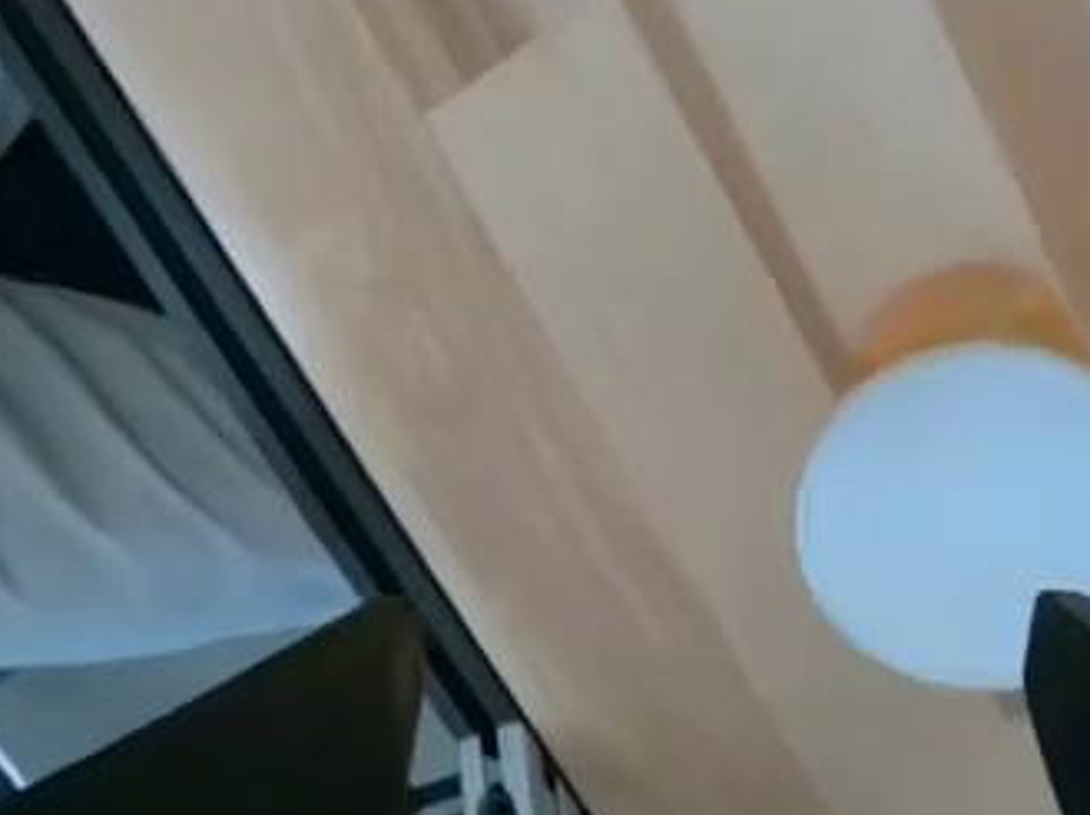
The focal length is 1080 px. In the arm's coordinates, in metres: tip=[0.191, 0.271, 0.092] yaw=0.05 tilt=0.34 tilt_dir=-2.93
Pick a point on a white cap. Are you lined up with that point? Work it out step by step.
White cap: pixel (1032, 564)
Going straight down, the gripper lands at: (794, 510)
Offset right in the image ~ 0.029 m
Offset up in the image ~ -0.002 m
Image right, in the arm's axes = (cos(yaw), sin(yaw)) = (cos(0.05), sin(0.05)) = (0.999, 0.050)
Image up, in the arm's axes = (-sin(yaw), cos(yaw)) = (-0.050, 0.999)
Move = offset right * image right + offset up * image up = 0.029 * (0.999, 0.050) + (-0.002) * (-0.050, 0.999) = (0.029, -0.001) m
Target = tip + move = (0.191, 0.271) + (0.029, -0.001) = (0.220, 0.270) m
Distance to move = sqrt(0.029**2 + (-0.001)**2) = 0.029 m
Lined up (within 0.02 m)? 0.029 >= 0.02, so no
